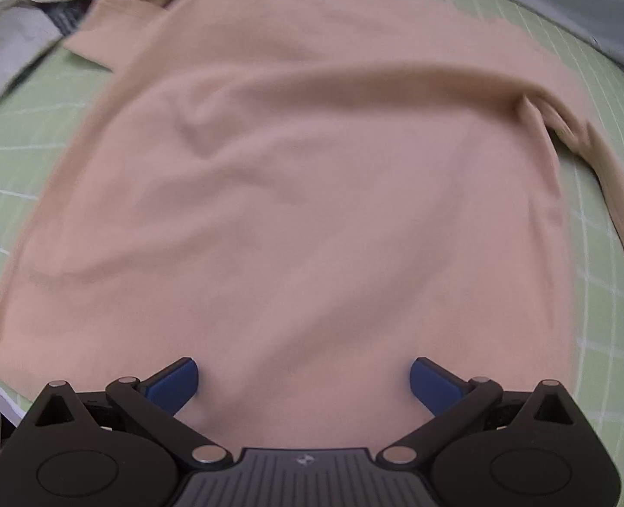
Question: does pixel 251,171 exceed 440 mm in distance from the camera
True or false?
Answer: false

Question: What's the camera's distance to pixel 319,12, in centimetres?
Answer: 25.8 cm

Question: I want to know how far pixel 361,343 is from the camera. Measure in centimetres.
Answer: 15.9 cm

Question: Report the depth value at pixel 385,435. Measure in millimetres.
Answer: 142 mm

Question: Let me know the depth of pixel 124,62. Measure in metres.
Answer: 0.239 m

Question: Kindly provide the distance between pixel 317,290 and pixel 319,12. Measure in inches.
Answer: 10.9 in

